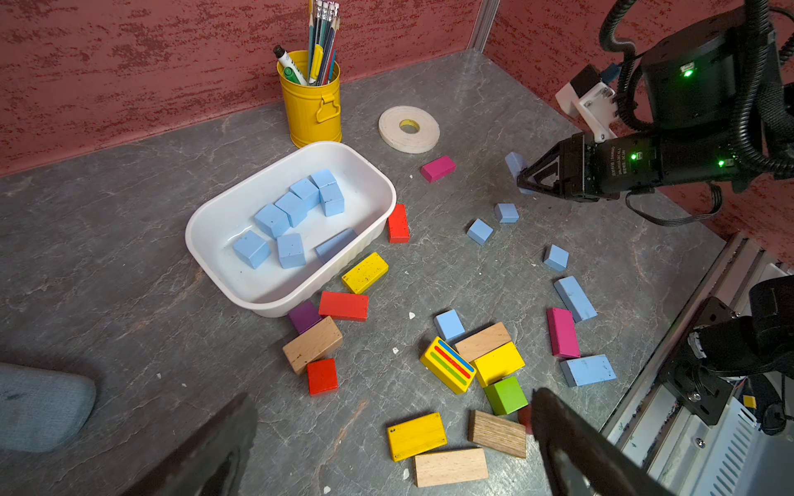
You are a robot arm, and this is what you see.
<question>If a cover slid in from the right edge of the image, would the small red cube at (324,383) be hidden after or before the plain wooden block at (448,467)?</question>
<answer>after</answer>
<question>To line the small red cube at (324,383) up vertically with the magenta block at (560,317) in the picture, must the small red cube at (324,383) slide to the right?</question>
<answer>yes</answer>
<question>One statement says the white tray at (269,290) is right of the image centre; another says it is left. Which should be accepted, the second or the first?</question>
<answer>the second</answer>
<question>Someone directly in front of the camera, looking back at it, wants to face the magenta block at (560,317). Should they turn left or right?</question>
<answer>left</answer>
